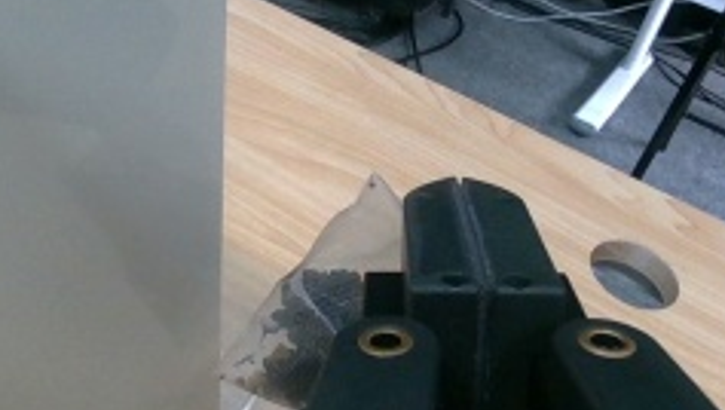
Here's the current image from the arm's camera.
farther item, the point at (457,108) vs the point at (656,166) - the point at (656,166)
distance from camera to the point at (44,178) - 7.7 cm
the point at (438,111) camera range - 44.7 cm
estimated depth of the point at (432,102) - 45.4 cm
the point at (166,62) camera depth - 8.4 cm
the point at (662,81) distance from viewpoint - 179.8 cm
